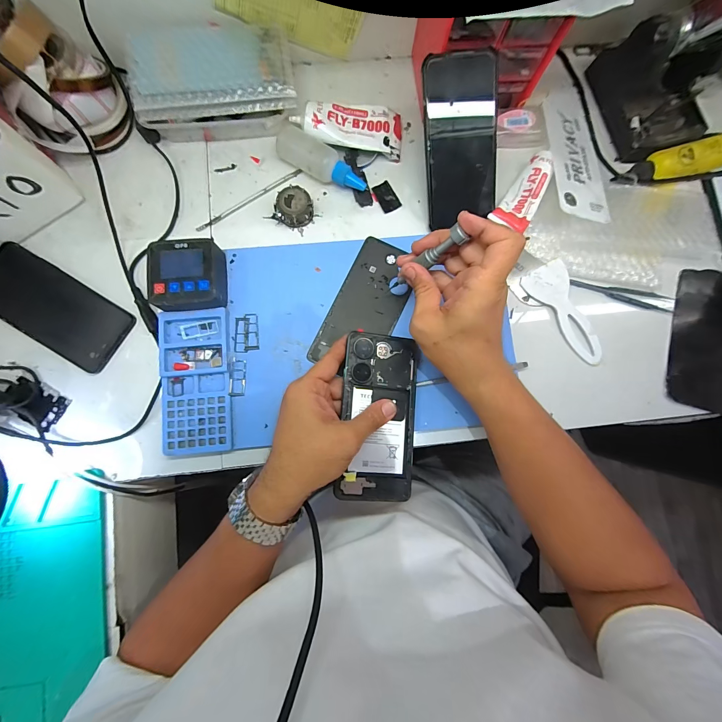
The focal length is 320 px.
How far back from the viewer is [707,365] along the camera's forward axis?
389 mm

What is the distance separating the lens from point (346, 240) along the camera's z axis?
38.2cm

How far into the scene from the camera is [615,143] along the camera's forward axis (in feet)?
1.351

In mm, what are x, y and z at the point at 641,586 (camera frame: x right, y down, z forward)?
(236, 189, 272)

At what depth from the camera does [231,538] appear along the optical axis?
285 millimetres

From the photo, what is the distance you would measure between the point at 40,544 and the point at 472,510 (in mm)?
513

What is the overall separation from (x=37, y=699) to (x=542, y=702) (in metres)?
0.450

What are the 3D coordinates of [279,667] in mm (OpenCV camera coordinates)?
(-53, 201, 213)

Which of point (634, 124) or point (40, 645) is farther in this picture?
point (634, 124)

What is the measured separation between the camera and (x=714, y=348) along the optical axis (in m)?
0.392

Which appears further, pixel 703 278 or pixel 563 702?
pixel 703 278

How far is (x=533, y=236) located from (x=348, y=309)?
0.773 feet

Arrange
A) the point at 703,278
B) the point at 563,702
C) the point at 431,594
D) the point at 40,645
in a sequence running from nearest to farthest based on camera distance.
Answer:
the point at 563,702, the point at 431,594, the point at 40,645, the point at 703,278

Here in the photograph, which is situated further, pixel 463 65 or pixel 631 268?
pixel 631 268

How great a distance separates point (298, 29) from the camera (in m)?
0.382

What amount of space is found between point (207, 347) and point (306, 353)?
0.343 ft

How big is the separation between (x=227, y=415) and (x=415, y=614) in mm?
249

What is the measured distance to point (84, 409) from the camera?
1.135 feet

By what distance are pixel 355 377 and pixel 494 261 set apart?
161 millimetres

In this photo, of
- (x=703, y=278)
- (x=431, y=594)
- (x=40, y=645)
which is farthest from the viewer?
(x=703, y=278)

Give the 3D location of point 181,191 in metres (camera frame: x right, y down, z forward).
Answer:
(-0.211, -0.200, 0.382)

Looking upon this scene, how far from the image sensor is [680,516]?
3.610 feet

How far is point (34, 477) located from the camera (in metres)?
0.331
